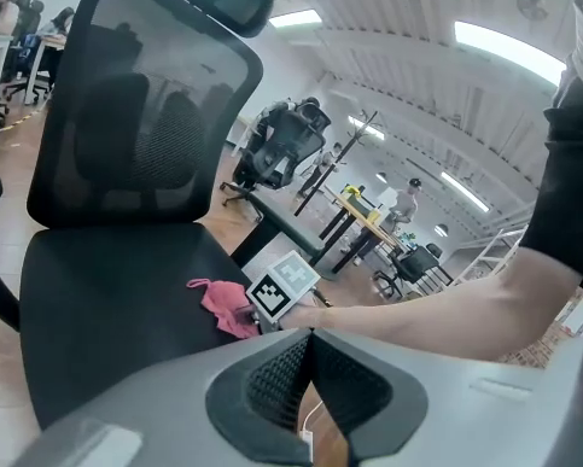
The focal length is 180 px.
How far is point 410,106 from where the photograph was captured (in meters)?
2.499

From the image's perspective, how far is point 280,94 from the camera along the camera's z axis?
328.0 centimetres

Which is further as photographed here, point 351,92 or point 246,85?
point 351,92

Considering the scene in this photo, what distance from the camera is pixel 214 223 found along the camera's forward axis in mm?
1435

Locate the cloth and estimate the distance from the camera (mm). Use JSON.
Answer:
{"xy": [223, 304], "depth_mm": 359}

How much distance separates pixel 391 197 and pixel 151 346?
1752 millimetres

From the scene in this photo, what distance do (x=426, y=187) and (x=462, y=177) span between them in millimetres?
1015

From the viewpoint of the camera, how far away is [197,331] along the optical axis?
302 millimetres

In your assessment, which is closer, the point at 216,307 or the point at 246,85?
the point at 216,307

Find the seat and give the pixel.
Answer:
(101, 302)

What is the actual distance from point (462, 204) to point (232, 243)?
193.31 inches

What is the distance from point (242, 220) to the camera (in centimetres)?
170.0

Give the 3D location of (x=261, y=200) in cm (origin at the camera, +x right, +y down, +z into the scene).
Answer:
(-7.2, -7.8, 43.4)

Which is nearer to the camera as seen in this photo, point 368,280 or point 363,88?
point 368,280

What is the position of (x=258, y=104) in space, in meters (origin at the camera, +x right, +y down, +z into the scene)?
(-0.667, -2.517, 3.169)

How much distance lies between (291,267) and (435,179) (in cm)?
489.2

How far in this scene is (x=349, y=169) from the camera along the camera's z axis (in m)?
4.577

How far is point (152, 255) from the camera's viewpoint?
0.371m

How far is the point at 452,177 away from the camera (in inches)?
104.90
